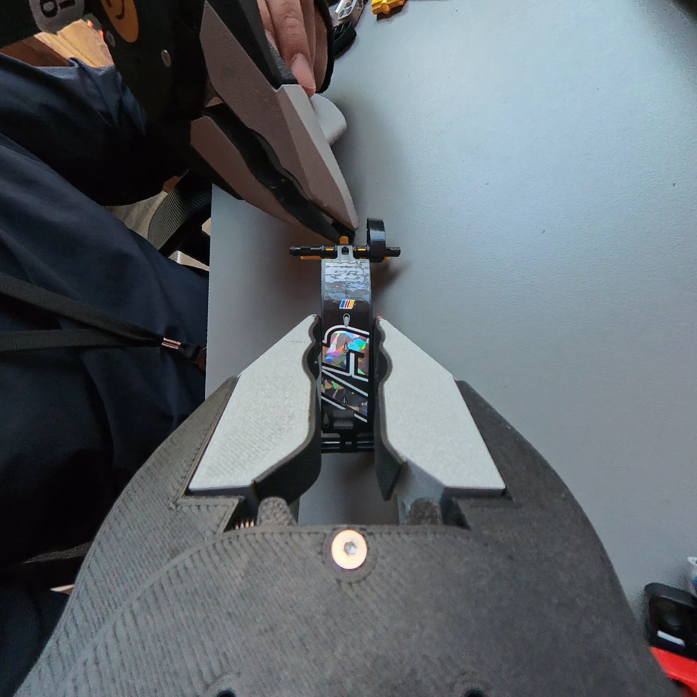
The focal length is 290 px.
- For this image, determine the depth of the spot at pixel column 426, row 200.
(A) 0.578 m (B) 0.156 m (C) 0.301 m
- B
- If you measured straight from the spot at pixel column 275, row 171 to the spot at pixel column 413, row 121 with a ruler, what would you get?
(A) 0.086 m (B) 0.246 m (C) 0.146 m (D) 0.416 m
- A
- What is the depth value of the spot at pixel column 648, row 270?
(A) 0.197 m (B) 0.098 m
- B
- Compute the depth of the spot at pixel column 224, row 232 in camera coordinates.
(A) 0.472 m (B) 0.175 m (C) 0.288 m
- C
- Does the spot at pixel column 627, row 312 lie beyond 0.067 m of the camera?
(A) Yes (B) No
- A
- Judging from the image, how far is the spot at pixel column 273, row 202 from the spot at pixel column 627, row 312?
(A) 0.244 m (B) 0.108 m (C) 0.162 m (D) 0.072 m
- C
